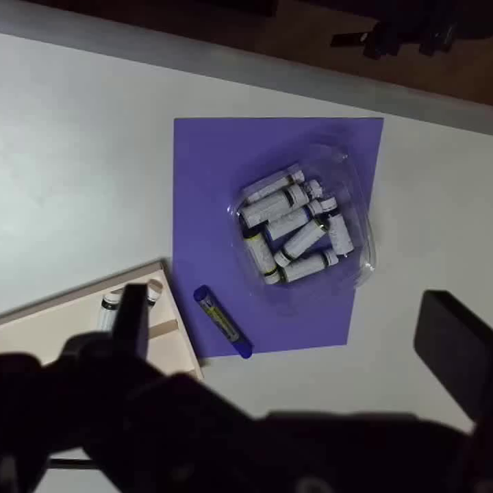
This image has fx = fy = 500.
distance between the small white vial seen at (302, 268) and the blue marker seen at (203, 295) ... 133 mm
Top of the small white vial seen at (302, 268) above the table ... 24 mm
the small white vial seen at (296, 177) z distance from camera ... 598 mm
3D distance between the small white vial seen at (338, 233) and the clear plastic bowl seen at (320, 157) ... 97 mm
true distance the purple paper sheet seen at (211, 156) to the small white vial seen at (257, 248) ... 126 mm
